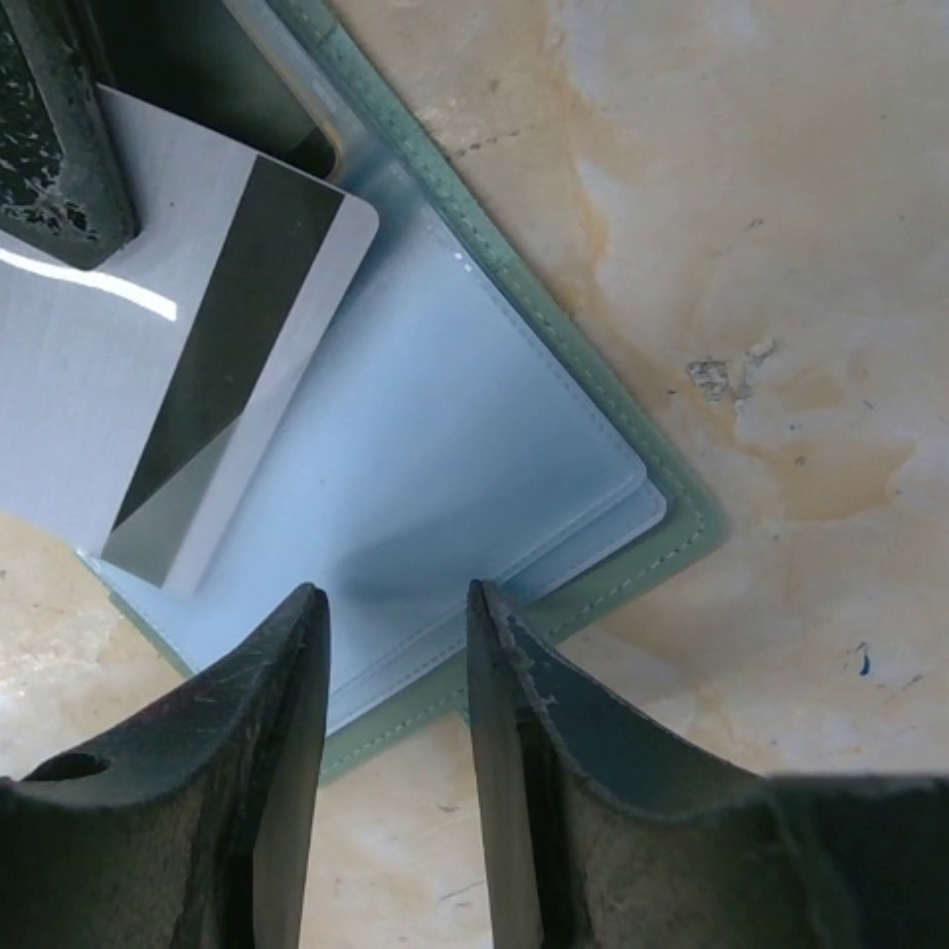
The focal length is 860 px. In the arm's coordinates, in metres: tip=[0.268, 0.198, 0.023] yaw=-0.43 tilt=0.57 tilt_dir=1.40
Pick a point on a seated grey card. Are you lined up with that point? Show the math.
Seated grey card: pixel (125, 366)
Going straight down, the gripper lands at: (401, 588)
Offset right in the image ≈ -0.044 m
Offset up in the image ≈ 0.040 m
Image right, in the arm's axes = (cos(yaw), sin(yaw)) = (cos(-0.43), sin(-0.43)) = (0.909, -0.417)
Image up, in the arm's axes = (-sin(yaw), cos(yaw)) = (0.417, 0.909)
Move = offset right × image right + offset up × image up = -0.044 × (0.909, -0.417) + 0.040 × (0.417, 0.909) = (-0.023, 0.055) m
Target = tip + move = (0.268, 0.198) + (-0.023, 0.055) = (0.245, 0.253) m
Distance to move = √((-0.023)² + 0.055²) = 0.060 m
Lined up (within 0.02 m)? 0.060 ≥ 0.02, so no
